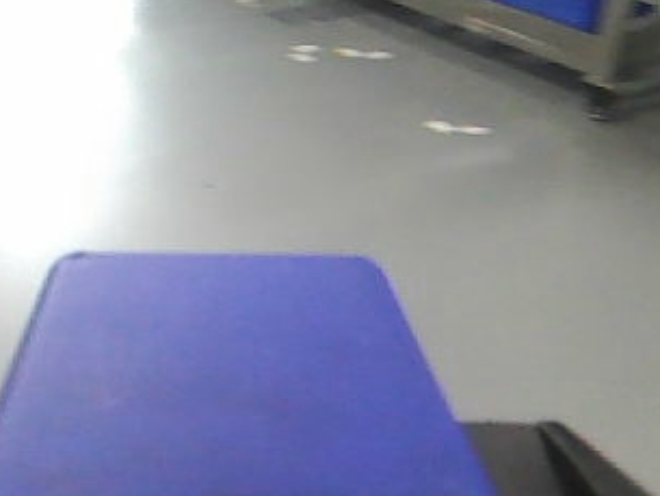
1. What distance is the point at column 143, row 120 from the camera at in metres?
2.62 m
2. camera to the point at column 472, row 157 distance pls
In metres, please.
2.51 m
3. At what distance from the camera does the point at column 135, row 146 appear in metres?
2.50 m
4. So how far away from us is the point at column 557, row 157 in this picture in metres?
2.50 m
5. distance from camera to the point at column 529, row 217 in metres?
2.28 m
